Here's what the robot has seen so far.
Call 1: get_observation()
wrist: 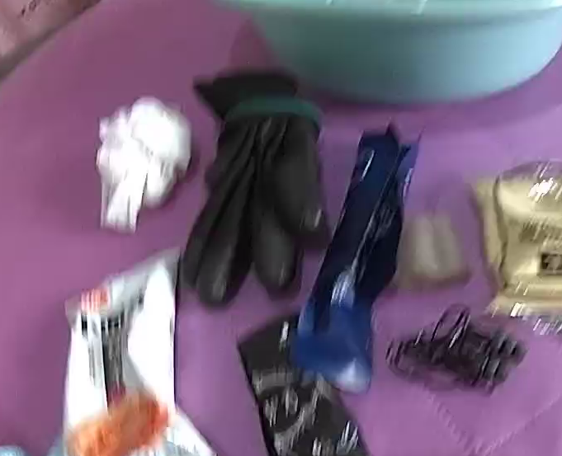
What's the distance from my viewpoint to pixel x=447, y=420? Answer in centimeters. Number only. 18.6
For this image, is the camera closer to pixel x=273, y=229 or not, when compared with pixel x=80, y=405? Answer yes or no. no
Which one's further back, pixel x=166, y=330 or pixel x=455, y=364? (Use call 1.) pixel x=166, y=330
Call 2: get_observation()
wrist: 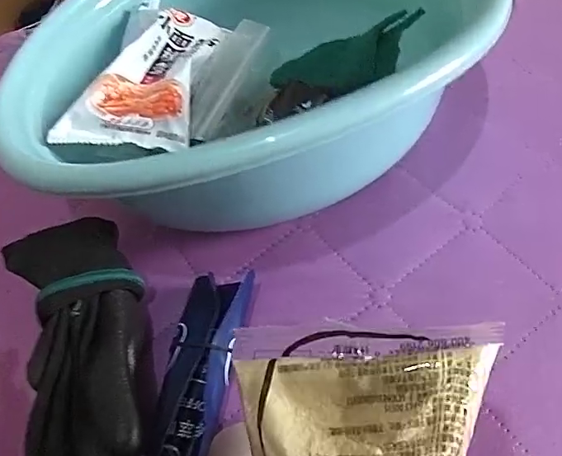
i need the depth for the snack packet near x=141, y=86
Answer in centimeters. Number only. 26.0
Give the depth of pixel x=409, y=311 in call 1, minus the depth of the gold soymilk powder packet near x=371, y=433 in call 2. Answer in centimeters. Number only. 10.7
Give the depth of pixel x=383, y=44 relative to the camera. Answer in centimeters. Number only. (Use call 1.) 25.5
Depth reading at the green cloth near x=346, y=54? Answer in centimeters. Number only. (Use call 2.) 27.6
